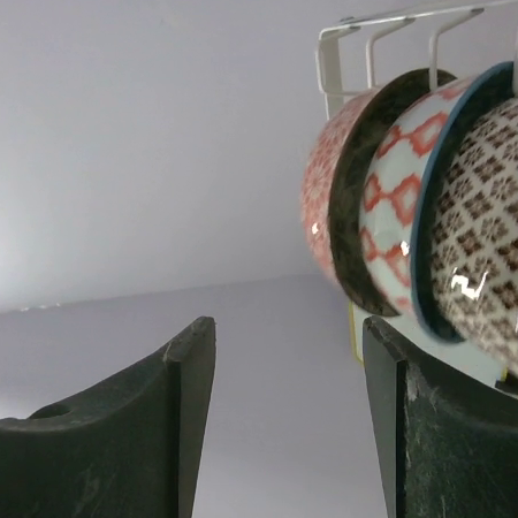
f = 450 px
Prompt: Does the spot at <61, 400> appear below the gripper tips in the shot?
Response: Yes.

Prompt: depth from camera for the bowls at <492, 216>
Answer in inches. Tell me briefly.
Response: The range from the camera to the bowls at <492, 216> is 5.3 inches.

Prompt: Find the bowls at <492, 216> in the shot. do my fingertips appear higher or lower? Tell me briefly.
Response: The fingertips are lower in the shot.

